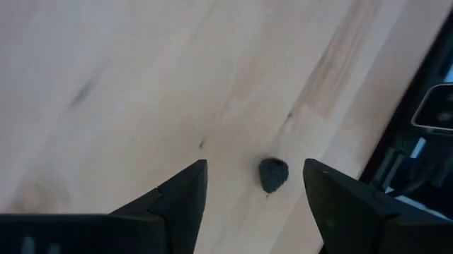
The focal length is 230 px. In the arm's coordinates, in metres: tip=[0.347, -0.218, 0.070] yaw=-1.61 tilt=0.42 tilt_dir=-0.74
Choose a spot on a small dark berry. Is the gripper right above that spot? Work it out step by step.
Small dark berry: at (273, 175)
Going straight down, the gripper lands at: (217, 151)
Offset right in the image ≈ 0.043 m
Offset up in the image ≈ -0.019 m
Image right, in the arm's axes = (cos(yaw), sin(yaw)) = (cos(-1.61), sin(-1.61)) = (-0.039, -0.999)
Image up, in the arm's axes = (-sin(yaw), cos(yaw)) = (0.999, -0.039)
Move = offset right * image right + offset up * image up = 0.043 * (-0.039, -0.999) + (-0.019) * (0.999, -0.039) = (-0.021, -0.042) m
Target = tip + move = (0.347, -0.218) + (-0.021, -0.042) = (0.326, -0.260) m
Length of the move = sqrt((-0.021)^2 + (-0.042)^2) = 0.047 m
Lined up (within 0.02 m)? 0.047 >= 0.02, so no
